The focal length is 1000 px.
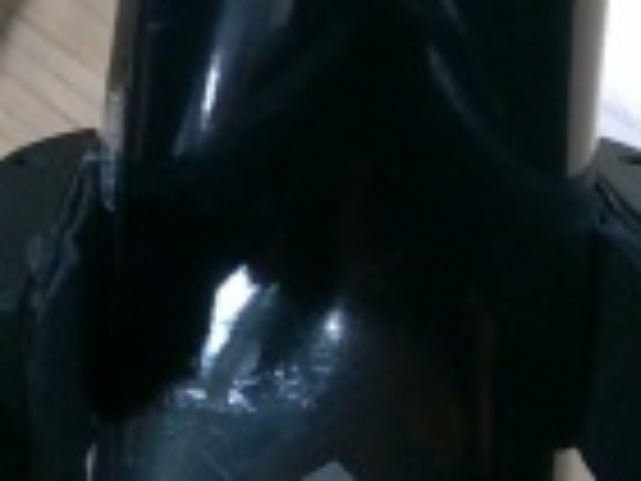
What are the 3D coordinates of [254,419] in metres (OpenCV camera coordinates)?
(-0.005, 0.014, 0.078)

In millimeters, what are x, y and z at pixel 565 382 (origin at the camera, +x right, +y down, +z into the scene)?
(20, 11, 84)

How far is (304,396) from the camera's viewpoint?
0.08m

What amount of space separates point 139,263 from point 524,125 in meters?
0.03

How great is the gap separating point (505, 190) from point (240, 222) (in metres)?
0.02

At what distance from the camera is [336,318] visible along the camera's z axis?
0.253ft

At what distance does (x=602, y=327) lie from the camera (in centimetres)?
8.3

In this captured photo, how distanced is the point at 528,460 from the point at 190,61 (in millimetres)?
41

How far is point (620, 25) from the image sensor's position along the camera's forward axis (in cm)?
17.6

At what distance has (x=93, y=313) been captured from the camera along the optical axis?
0.08 m

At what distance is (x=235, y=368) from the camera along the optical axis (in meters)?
0.08

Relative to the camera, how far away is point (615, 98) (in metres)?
0.18

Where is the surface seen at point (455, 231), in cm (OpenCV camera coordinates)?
(1.0, -0.1, 7.7)

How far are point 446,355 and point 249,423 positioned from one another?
0.052ft

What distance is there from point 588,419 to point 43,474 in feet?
0.15

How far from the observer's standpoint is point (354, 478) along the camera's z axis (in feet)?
0.26

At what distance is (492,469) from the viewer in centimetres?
8.0
